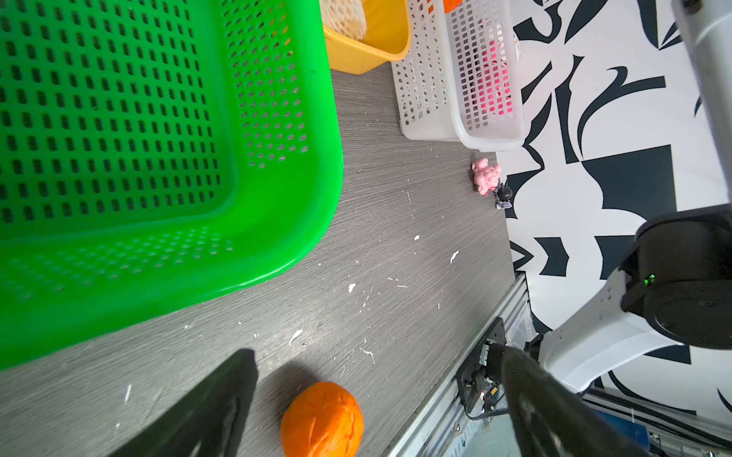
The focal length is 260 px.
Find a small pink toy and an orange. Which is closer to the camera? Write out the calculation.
Small pink toy: pixel (486, 178), depth ≈ 50.7 cm
Orange: pixel (321, 430), depth ≈ 19.0 cm
Compare the depths: 19.0 < 50.7
Closer to the camera: orange
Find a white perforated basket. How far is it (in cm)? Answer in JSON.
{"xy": [463, 61], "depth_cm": 48.3}
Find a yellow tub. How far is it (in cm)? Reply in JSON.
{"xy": [354, 56], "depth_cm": 25.5}
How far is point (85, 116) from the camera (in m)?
0.151
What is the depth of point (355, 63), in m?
0.273
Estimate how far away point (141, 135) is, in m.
0.168
